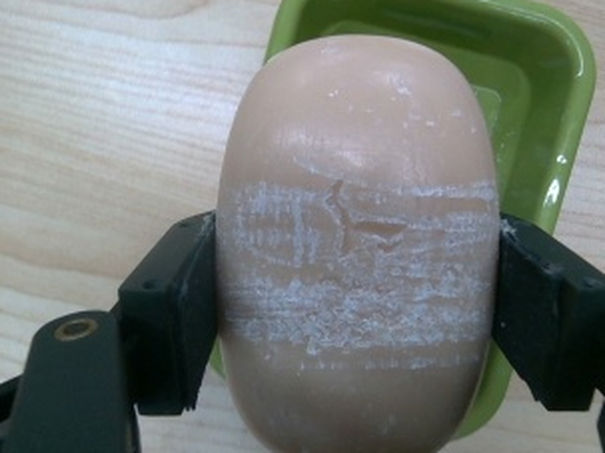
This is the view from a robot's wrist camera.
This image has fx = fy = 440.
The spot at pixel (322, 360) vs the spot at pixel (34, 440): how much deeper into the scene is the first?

2.2 cm more distance.

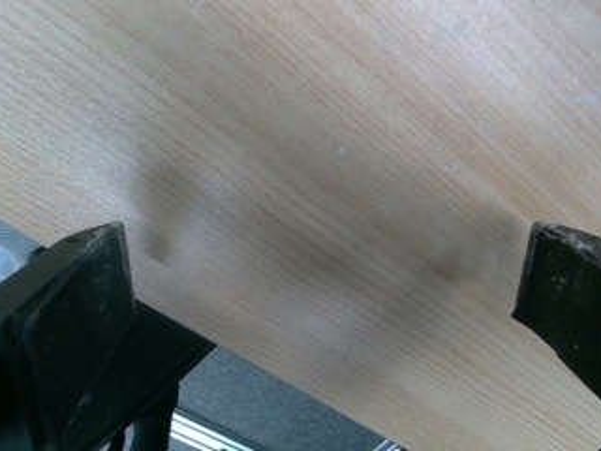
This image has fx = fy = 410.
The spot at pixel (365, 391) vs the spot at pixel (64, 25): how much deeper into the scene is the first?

4.2 cm more distance.

